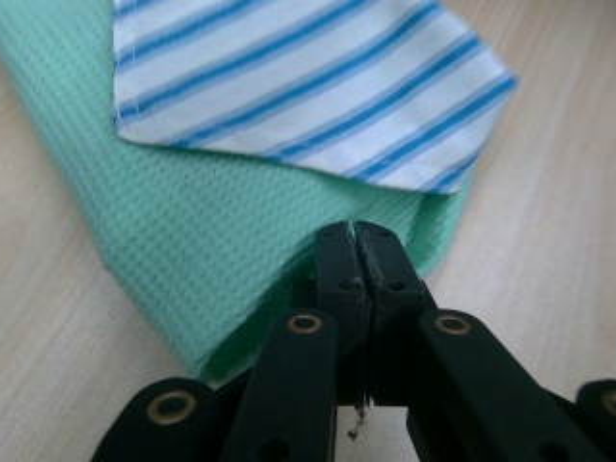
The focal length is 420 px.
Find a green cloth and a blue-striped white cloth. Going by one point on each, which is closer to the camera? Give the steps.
Green cloth: pixel (203, 218), depth ~ 9.1 cm
Blue-striped white cloth: pixel (353, 89), depth ~ 12.8 cm
Depths: 9.1 < 12.8
Closer: green cloth
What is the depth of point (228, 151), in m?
0.095
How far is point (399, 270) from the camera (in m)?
0.082
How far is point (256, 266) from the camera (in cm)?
9.1
